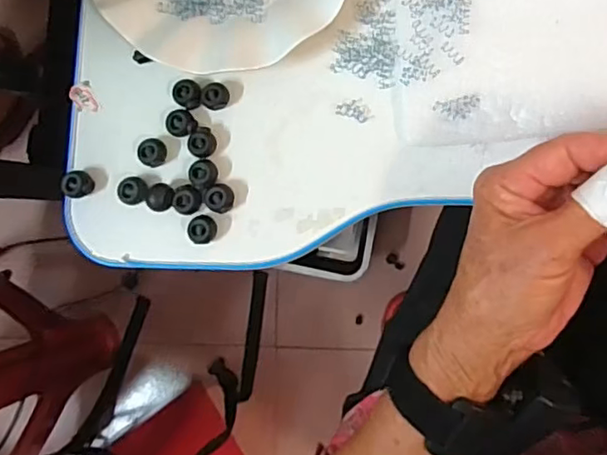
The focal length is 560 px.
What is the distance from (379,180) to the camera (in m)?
0.35

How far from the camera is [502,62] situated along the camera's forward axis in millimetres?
322

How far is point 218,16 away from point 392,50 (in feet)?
0.39

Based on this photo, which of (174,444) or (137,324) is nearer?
(174,444)

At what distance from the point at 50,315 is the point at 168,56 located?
2.442 feet

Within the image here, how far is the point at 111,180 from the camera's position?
0.39m

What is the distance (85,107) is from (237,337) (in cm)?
73.0

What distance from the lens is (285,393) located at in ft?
3.46

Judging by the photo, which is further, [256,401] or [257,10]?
[256,401]

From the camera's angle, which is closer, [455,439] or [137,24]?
[455,439]

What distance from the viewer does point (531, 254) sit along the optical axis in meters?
0.25

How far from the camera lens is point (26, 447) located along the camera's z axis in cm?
99.3

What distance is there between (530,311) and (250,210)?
184mm

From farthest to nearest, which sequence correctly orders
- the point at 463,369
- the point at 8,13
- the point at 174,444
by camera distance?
the point at 8,13 → the point at 174,444 → the point at 463,369

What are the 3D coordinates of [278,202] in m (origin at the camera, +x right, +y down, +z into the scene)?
(-0.014, -0.018, 0.365)

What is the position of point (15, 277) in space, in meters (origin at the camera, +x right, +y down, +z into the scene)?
(-0.531, 0.078, 1.160)

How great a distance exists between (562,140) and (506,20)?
10.7cm

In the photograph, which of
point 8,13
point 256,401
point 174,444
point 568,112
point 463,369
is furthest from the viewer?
point 8,13

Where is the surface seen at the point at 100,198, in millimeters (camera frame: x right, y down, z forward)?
(-130, -23, 387)

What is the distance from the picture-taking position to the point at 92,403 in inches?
43.58

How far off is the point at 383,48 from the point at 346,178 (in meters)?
0.09

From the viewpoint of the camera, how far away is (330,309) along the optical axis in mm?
1034

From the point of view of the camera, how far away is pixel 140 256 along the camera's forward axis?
0.39 metres
